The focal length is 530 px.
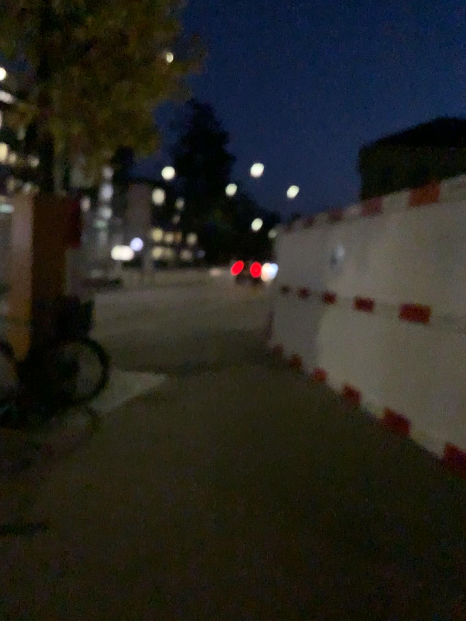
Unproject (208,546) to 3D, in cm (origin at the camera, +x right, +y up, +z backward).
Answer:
(-11, -118, -259)

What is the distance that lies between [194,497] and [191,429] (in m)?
1.27

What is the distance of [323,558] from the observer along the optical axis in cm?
252

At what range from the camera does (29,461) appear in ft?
11.6

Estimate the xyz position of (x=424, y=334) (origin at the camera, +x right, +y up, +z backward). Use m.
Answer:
(1.59, -0.26, -4.36)

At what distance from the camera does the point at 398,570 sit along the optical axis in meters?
2.46

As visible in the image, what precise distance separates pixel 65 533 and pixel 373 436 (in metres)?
2.69

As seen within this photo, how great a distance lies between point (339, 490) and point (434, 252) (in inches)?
81.7

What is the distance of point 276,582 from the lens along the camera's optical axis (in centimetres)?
232

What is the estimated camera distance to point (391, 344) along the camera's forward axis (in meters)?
4.96

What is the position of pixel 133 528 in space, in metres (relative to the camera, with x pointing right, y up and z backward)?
(-0.50, -1.15, -2.71)

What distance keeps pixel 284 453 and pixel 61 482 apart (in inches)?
62.2

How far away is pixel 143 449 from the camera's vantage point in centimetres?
386

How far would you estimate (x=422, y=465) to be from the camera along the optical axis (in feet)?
12.5

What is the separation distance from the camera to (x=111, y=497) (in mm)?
3059

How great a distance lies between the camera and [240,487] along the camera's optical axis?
3.27 m
